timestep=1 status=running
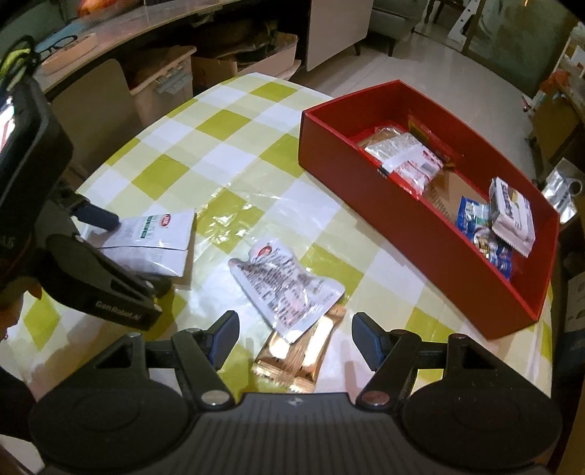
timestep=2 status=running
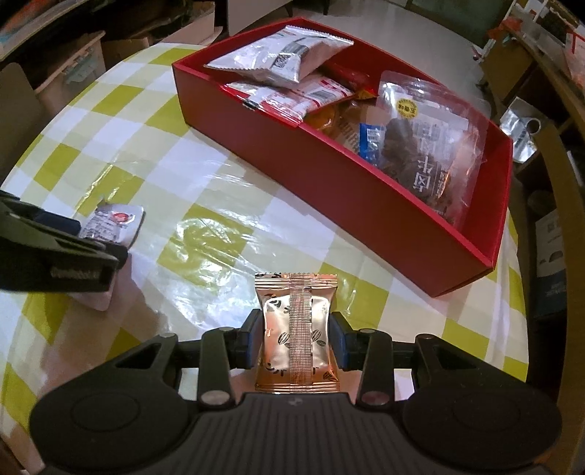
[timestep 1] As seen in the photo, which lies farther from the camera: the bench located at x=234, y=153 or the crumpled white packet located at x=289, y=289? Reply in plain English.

Measured from the camera, the farther of the bench located at x=234, y=153 and the crumpled white packet located at x=289, y=289 is the bench.

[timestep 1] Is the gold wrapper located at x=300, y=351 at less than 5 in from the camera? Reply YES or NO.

NO.

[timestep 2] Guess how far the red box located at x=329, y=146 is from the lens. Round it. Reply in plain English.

Looking through the camera, the red box located at x=329, y=146 is about 6 in away.

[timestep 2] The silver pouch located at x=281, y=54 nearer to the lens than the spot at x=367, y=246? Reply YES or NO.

YES.

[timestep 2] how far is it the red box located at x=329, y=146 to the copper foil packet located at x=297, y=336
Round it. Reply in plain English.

Straight-line distance, the red box located at x=329, y=146 to the copper foil packet located at x=297, y=336: 4 in.

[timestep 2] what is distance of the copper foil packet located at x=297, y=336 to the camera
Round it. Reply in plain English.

The copper foil packet located at x=297, y=336 sits 5 in from the camera.

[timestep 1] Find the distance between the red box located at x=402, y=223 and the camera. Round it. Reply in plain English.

From the lens, the red box located at x=402, y=223 is about 9 in away.

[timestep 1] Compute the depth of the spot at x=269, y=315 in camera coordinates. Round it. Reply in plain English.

The camera sees the spot at x=269, y=315 at a depth of 8 in.

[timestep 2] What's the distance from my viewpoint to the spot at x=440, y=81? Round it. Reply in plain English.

In camera coordinates, the spot at x=440, y=81 has a depth of 32 in.

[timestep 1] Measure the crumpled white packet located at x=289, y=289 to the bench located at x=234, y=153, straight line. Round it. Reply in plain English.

The direct distance between the crumpled white packet located at x=289, y=289 and the bench located at x=234, y=153 works out to 7 in.

